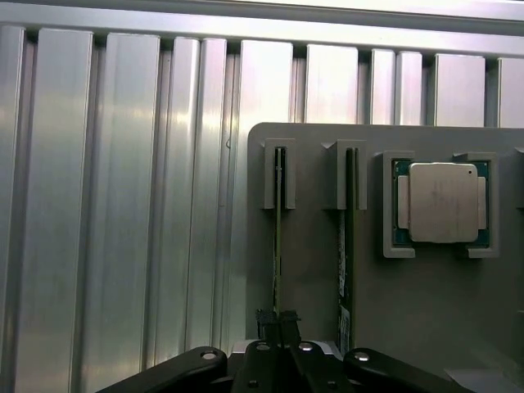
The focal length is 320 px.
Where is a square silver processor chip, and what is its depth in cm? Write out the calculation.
Pixel: (443, 187)
Endpoints: (443, 163), (443, 242)
Span in pixels = 242 − 163 = 79 px
True span ≈ 4.3 cm
Depth = focal length × true span ÷ span in pixels = 320 × 4.3 ÷ 79 = 17.4 cm
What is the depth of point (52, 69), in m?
0.187
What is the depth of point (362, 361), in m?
0.098
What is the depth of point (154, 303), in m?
0.186
